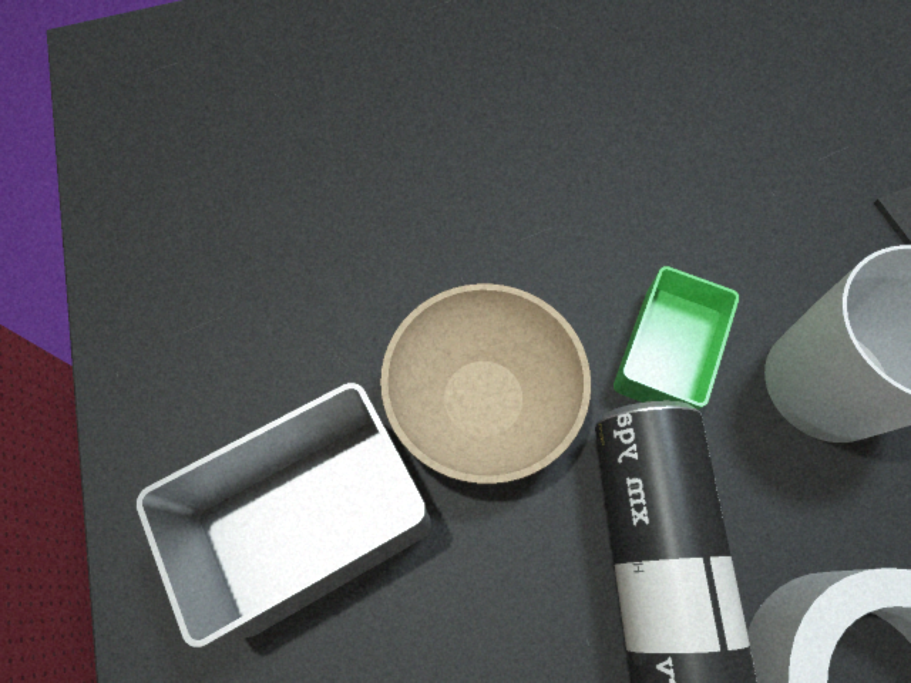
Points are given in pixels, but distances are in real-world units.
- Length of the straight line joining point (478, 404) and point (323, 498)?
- Approximately 98 millimeters
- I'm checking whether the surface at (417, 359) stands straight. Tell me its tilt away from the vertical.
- Approximately 39 deg
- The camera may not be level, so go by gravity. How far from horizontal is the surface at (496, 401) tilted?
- Approximately 0 deg
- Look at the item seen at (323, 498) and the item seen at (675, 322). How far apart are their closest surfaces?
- Approximately 125 millimeters
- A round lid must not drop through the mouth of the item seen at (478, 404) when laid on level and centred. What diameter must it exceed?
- Approximately 100 millimeters
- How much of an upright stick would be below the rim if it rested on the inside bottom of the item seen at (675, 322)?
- Approximately 24 millimeters
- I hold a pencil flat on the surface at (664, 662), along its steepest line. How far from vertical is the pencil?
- Approximately 50 deg
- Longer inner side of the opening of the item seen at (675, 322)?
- Approximately 70 millimeters
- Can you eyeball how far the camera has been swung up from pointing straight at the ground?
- Approximately 22 deg
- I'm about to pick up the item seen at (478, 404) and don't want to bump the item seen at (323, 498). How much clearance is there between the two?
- Approximately 4 millimeters
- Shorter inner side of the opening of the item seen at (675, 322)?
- Approximately 42 millimeters
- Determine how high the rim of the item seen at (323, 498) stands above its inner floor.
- Approximately 64 millimeters
